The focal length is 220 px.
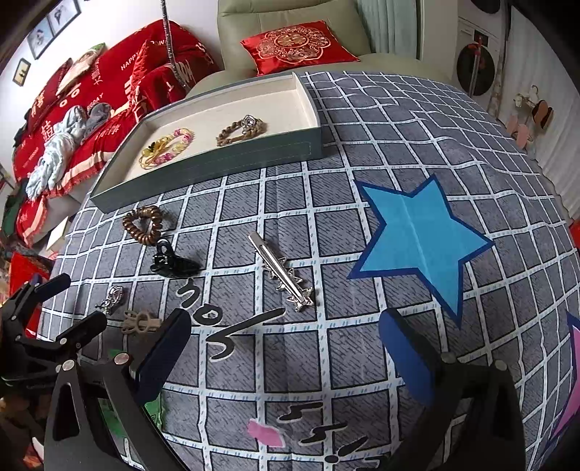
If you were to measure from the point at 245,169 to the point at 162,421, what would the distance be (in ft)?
0.750

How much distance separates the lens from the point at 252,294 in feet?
0.474

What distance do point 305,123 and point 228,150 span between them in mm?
111

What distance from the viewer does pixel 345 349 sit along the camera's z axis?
118 mm

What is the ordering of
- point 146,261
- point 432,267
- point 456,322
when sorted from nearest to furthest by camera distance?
1. point 456,322
2. point 432,267
3. point 146,261

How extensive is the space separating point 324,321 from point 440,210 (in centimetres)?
13.3

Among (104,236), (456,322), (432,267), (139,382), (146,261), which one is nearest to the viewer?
(139,382)

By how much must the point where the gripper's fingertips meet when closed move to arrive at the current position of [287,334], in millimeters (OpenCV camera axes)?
(1, 16, -1)

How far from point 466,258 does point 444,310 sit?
0.160ft

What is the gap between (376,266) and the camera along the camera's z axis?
140 mm

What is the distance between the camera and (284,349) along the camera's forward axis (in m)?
0.124

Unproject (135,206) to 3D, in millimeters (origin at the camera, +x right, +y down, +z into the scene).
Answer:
(-176, -48, 218)

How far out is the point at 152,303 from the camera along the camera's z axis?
15.3 centimetres

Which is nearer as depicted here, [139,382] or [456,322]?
[139,382]

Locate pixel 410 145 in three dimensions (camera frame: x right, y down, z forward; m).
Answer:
(0.138, -0.111, 0.196)

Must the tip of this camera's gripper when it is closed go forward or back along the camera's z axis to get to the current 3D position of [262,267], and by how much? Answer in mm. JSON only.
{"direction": "forward", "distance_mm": 24}

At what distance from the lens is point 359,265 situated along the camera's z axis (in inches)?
5.62

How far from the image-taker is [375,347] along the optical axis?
11.5 cm

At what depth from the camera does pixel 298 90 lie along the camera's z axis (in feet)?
0.900

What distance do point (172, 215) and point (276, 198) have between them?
102 millimetres

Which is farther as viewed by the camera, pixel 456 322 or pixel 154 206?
pixel 154 206

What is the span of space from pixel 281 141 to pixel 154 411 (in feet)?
0.781

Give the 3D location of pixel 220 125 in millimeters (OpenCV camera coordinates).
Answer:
(-88, -170, 269)

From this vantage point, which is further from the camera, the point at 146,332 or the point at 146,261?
the point at 146,261

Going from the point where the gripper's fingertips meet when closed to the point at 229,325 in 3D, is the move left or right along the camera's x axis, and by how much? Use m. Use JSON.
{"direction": "left", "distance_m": 0.037}

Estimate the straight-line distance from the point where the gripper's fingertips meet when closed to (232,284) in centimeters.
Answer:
4.4

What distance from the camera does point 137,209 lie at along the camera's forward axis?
19.8 centimetres
